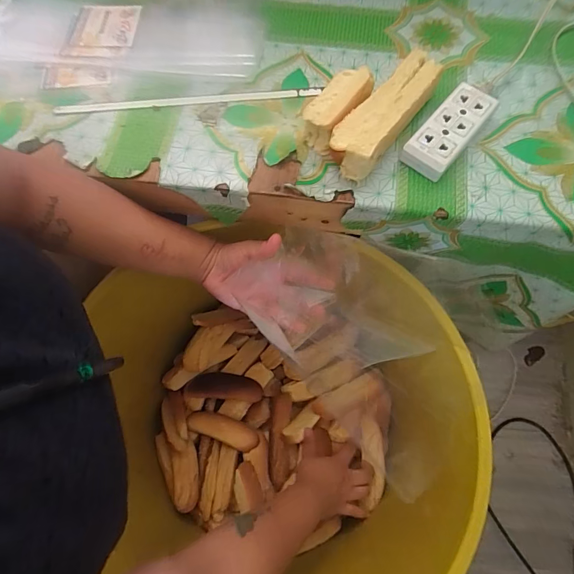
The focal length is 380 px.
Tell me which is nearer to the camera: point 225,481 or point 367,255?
point 367,255

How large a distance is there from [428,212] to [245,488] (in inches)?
18.34

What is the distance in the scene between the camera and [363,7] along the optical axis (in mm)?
448

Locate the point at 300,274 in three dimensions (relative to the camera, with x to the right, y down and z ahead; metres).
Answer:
(0.015, -0.014, 0.421)

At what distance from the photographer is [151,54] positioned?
422 millimetres

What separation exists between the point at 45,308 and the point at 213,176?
193 mm

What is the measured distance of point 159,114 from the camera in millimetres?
392

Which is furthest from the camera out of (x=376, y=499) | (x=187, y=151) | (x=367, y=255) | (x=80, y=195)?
(x=376, y=499)

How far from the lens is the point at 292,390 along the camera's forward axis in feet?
2.021

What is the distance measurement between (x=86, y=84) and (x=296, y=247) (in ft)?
0.938

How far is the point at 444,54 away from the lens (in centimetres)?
41.4

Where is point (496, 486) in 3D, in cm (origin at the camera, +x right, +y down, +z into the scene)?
(46.0, 43.8, 82.6)

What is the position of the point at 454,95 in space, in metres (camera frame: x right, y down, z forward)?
(0.163, -0.186, 0.366)

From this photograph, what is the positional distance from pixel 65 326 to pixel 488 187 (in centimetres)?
37.5

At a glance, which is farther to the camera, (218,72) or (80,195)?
(218,72)

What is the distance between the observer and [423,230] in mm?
382

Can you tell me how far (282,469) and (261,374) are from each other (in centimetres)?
14.8

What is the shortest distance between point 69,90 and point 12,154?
0.469ft

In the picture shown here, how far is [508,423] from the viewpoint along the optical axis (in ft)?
2.823

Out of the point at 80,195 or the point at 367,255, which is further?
the point at 367,255

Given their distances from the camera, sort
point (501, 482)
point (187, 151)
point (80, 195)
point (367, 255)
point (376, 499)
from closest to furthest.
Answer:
point (80, 195) → point (187, 151) → point (367, 255) → point (376, 499) → point (501, 482)

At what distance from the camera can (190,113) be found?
1.279 ft

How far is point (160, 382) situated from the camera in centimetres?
63.7
